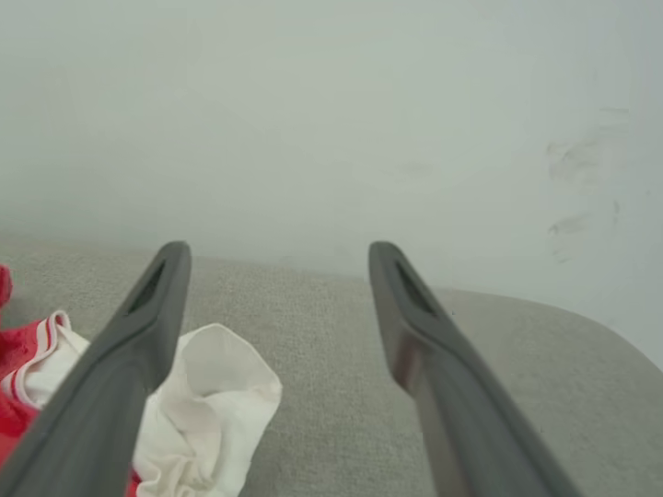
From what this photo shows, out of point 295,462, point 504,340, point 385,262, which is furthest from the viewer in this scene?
point 504,340

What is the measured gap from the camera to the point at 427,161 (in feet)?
1.89

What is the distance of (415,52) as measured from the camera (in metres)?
0.52

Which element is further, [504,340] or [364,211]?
[364,211]

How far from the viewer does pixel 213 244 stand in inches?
24.18

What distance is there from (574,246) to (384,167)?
28.4 cm

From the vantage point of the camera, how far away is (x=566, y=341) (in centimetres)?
41.1

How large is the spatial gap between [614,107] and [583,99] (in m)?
0.04

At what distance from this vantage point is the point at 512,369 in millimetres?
354

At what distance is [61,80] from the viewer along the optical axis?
50.3 cm

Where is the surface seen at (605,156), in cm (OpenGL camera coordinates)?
(33.7, 11.5, -58.7)

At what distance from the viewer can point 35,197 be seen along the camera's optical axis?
569 mm

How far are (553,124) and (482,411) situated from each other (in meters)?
0.58

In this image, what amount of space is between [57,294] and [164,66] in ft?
1.04

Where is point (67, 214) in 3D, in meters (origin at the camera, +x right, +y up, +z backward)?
(-0.367, 0.047, -0.583)

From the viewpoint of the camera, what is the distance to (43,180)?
1.833 ft

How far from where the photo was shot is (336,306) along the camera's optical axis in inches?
14.82

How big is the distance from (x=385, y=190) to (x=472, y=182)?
110mm

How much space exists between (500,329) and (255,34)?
400mm

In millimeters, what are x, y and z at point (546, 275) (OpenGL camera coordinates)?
(297, -37, -662)

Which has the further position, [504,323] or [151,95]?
[151,95]

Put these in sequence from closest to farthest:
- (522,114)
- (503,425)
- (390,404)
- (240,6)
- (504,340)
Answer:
1. (503,425)
2. (390,404)
3. (504,340)
4. (240,6)
5. (522,114)

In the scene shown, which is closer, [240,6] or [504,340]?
[504,340]
